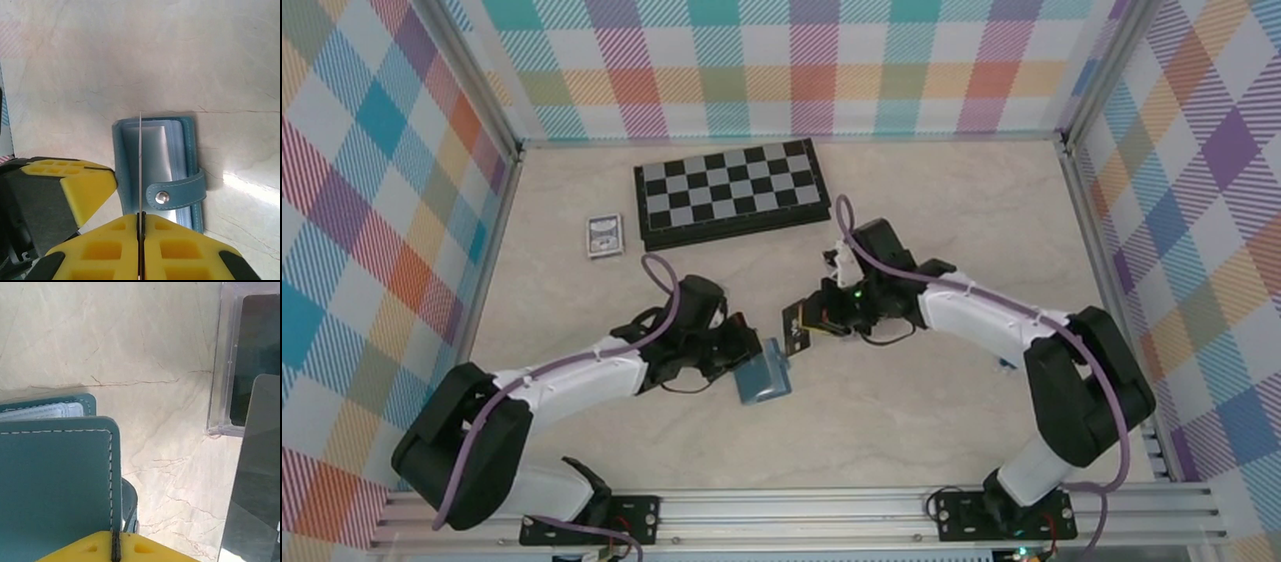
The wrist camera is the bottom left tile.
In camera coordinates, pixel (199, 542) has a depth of 10.0in.
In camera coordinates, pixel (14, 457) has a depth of 3.4in.
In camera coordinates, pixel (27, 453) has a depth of 3.4in.
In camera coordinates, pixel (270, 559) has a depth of 4.5in.
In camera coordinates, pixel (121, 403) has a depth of 6.4in.
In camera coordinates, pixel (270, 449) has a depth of 4.3in.
